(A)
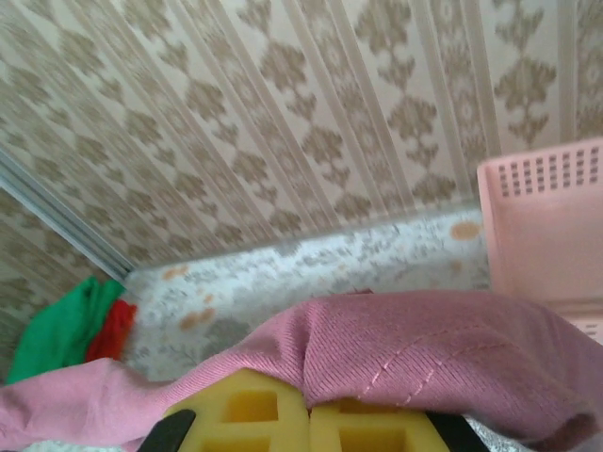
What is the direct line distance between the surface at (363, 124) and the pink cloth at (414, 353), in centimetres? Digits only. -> 51.2
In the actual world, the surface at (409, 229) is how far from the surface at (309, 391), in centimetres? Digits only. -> 55.3
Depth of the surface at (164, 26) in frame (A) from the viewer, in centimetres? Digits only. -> 49.4
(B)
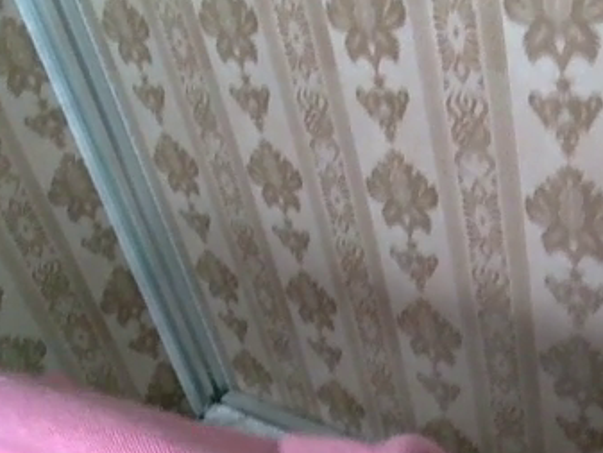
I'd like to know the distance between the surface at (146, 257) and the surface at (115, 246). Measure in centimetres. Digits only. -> 3.4
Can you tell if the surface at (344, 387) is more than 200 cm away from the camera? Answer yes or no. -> No.
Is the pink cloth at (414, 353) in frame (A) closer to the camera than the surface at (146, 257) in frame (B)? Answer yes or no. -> Yes.
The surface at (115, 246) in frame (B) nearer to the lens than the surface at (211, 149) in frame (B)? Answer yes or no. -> No.
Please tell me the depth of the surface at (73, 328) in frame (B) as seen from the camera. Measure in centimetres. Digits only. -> 78.3
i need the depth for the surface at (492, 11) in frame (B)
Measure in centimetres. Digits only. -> 41.9
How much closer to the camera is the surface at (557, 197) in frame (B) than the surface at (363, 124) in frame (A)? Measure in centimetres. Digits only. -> 9.5
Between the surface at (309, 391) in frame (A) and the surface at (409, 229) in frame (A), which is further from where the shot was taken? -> surface at (409, 229) in frame (A)
